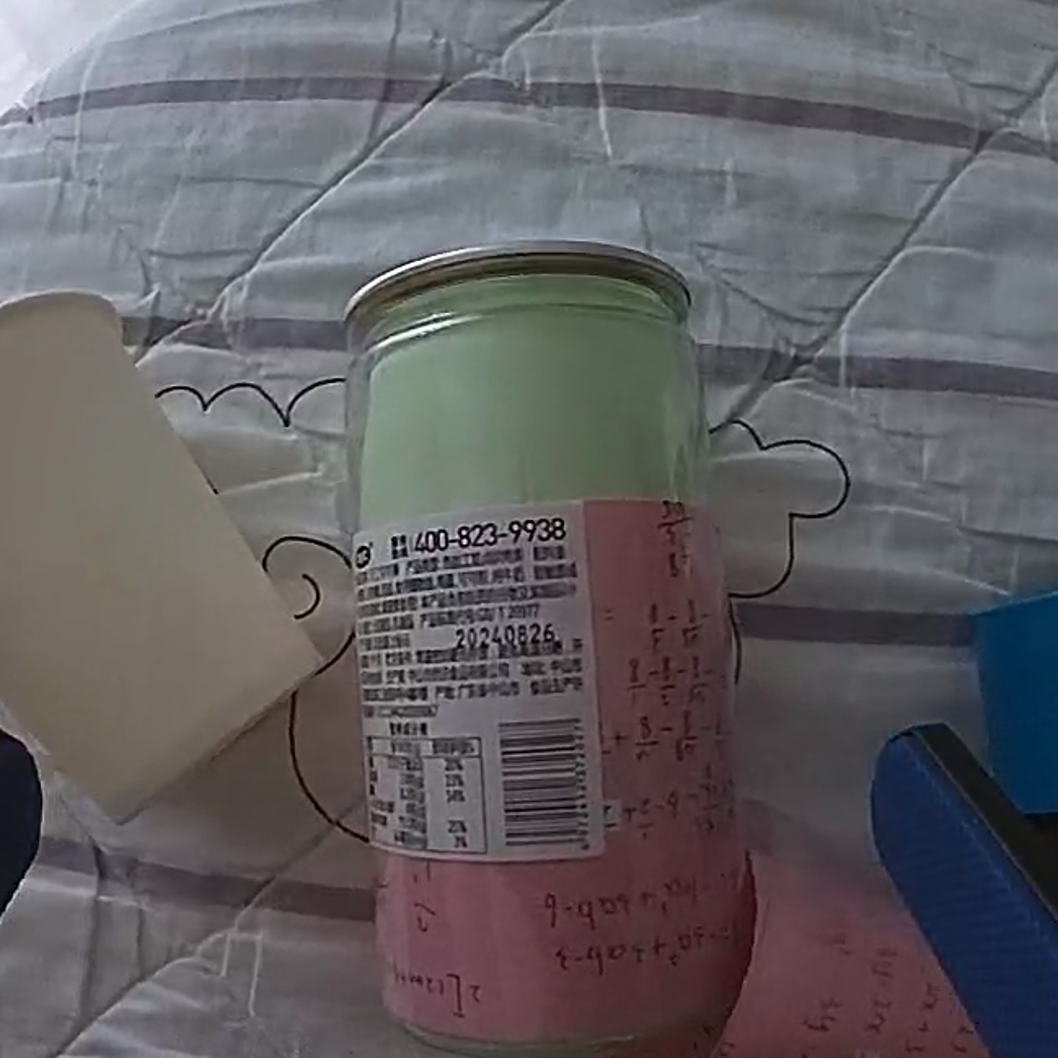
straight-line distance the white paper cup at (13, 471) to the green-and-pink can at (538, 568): 91 mm
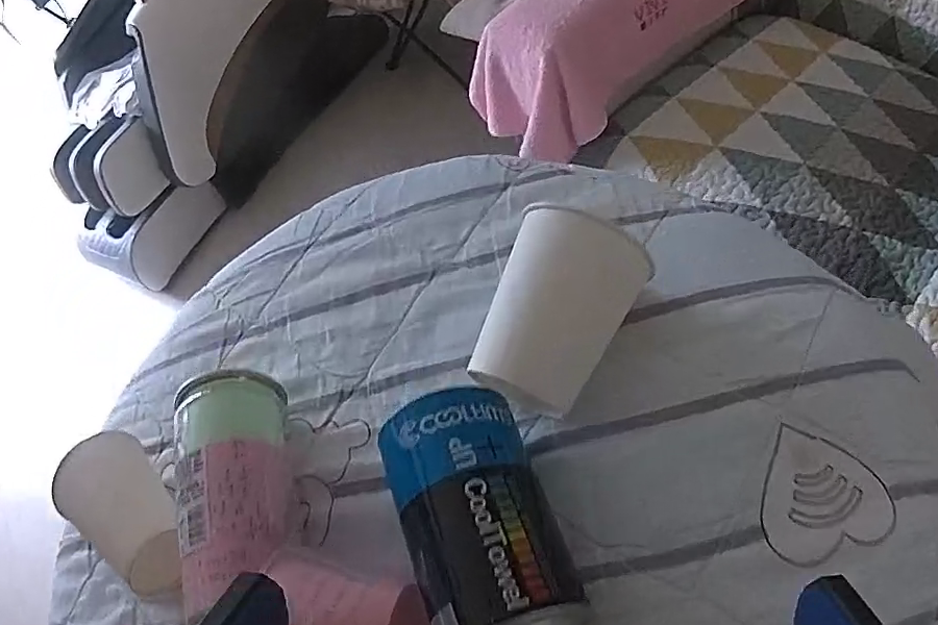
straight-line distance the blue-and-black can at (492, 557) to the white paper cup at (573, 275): 133 mm
